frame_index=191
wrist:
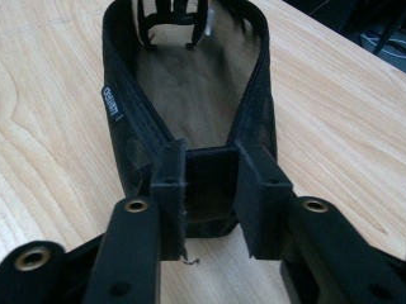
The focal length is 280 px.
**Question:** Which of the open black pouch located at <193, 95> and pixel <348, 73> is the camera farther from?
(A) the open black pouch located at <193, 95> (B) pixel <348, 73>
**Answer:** (B)

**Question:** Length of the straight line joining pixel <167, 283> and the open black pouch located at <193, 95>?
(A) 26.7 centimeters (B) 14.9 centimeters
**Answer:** (B)

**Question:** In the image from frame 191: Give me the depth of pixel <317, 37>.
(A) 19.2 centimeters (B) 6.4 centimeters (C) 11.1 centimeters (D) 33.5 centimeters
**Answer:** (D)

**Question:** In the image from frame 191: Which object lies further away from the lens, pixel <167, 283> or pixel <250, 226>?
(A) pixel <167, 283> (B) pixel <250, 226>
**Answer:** (A)

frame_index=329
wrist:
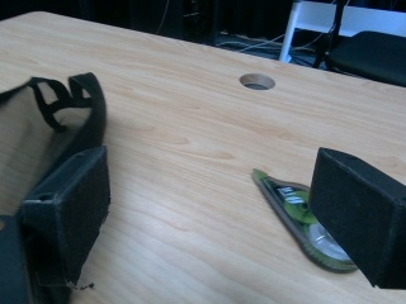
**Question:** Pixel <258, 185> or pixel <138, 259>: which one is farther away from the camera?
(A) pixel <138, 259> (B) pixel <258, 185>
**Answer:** (B)

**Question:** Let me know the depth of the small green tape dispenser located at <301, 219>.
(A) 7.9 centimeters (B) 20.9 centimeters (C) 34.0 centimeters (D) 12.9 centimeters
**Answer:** (B)

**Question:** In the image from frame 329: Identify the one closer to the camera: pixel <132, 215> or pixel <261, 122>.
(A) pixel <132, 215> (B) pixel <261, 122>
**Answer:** (A)

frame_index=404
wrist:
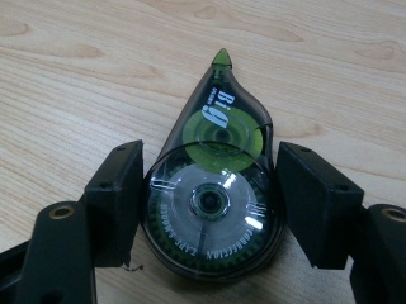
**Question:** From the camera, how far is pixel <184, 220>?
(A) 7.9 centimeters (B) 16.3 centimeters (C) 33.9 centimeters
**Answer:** (A)

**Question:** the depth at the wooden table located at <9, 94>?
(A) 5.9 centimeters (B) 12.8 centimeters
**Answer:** (B)

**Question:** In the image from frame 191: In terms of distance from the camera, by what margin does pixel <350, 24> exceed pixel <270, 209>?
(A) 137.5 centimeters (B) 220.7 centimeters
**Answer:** (A)

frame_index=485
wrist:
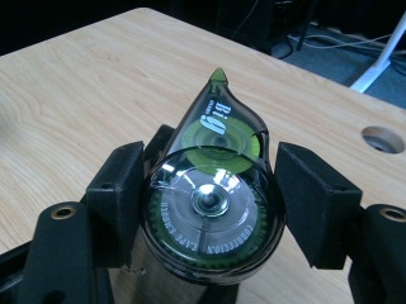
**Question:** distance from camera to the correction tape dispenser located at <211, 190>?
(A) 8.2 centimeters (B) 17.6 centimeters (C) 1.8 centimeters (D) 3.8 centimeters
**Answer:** (A)

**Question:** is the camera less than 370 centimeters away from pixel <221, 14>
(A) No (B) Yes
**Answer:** (B)

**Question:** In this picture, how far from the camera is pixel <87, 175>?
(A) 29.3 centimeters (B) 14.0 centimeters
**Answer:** (A)

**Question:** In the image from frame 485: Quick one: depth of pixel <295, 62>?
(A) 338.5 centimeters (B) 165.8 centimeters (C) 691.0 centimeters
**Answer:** (B)

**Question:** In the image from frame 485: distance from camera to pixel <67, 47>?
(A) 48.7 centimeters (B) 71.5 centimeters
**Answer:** (A)

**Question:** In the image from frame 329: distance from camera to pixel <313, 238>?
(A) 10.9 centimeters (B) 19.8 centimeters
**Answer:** (B)

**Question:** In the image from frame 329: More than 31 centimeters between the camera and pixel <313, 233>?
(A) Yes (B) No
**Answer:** (B)

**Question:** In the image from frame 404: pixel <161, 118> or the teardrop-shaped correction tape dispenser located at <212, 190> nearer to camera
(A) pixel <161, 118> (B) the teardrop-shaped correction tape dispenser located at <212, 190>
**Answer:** (B)

